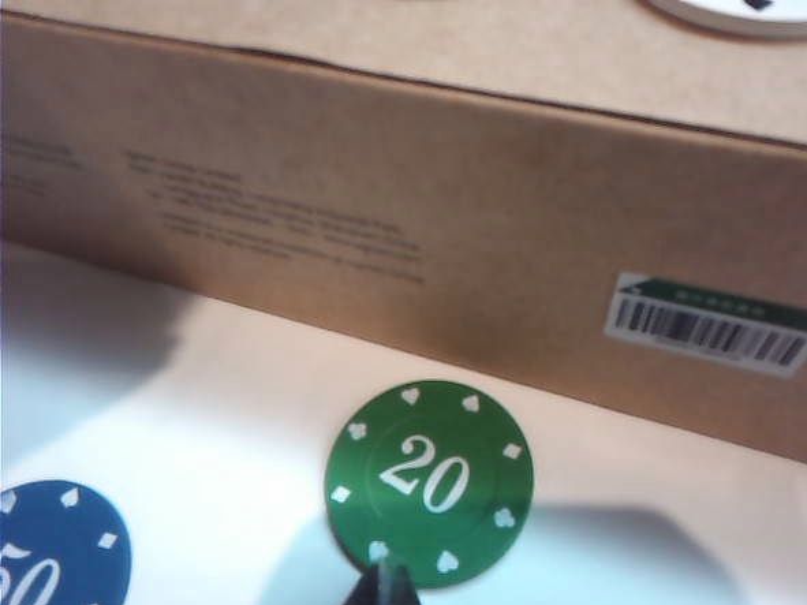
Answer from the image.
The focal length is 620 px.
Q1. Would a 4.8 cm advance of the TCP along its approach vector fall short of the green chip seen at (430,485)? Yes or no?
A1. No

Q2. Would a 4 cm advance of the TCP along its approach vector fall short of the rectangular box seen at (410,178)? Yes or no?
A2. No

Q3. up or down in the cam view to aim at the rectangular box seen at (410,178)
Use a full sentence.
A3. Judging by the wrist camera, the tool tip reaches alignment with the rectangular box seen at (410,178) by moving up.

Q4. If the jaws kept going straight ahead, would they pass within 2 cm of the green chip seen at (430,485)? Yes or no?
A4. Yes

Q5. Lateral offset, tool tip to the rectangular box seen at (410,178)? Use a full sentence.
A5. With respect to the gripper tips, the lateral displacement of the rectangular box seen at (410,178) is 0.4 cm to the right.

